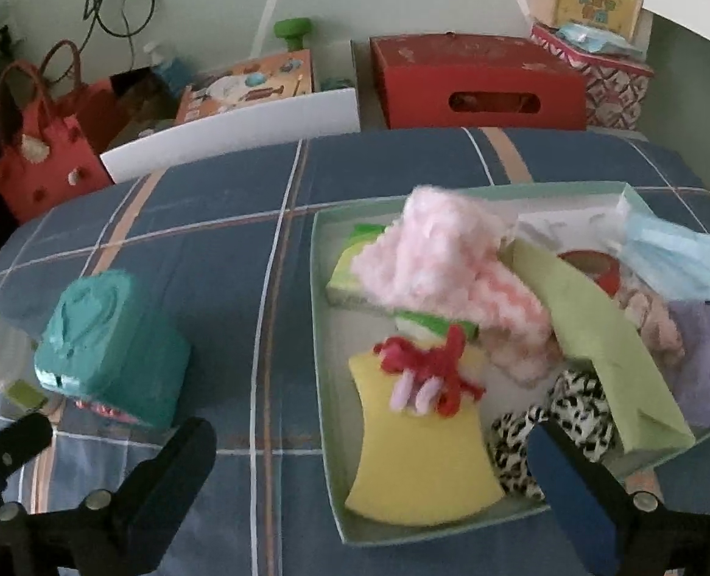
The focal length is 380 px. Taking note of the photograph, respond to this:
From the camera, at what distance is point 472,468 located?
0.157m

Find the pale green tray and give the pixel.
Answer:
(328, 369)

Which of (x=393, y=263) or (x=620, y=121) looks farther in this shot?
(x=620, y=121)

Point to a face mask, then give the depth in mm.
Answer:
(671, 253), 206 mm

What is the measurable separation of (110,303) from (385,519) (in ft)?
0.613

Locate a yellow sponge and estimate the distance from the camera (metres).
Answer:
[422,468], 0.161 metres

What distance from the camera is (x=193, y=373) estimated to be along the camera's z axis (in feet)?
0.804

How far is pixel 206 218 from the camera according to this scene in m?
0.353

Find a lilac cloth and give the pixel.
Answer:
(707,363)

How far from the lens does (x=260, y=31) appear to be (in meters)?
0.607

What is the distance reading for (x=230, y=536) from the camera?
0.564ft

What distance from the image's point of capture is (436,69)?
0.463 m

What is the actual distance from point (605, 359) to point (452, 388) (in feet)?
0.284

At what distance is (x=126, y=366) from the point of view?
0.580 feet

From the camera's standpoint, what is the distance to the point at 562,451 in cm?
8.0

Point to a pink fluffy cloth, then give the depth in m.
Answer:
[441, 253], 0.182 m

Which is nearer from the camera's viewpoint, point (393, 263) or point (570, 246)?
point (393, 263)

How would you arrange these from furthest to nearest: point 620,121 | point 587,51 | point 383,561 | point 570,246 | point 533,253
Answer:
point 620,121 > point 587,51 > point 570,246 > point 533,253 > point 383,561

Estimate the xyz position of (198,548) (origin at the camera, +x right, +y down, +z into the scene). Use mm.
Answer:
(-95, 151, 167)

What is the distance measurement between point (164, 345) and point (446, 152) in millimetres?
330

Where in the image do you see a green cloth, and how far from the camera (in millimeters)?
(606,346), 166 millimeters

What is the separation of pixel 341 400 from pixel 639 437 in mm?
170

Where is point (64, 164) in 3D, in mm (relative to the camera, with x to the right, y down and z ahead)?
(-493, -219, 472)
